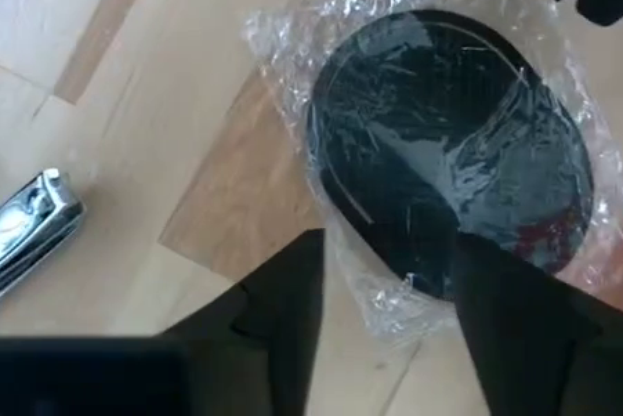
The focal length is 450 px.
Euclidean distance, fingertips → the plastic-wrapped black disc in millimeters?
45
